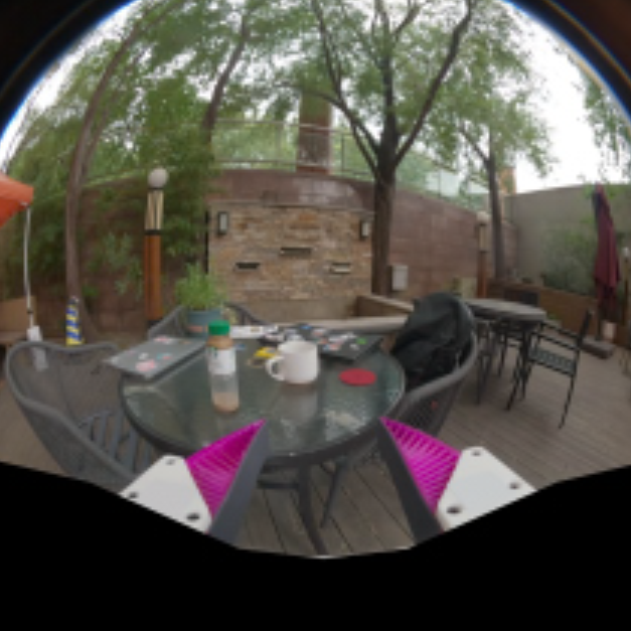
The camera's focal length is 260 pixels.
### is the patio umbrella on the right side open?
No, it's folded closed.

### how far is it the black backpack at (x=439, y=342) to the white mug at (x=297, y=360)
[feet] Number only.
1.6

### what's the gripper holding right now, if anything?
Nothing, the magenta fingers are open and empty.

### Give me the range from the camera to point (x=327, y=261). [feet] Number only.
12.5

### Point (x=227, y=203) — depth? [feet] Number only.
10.1

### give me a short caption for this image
Outdoor patio with glass-topped table

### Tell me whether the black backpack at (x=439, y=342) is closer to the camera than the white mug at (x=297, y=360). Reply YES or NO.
NO.

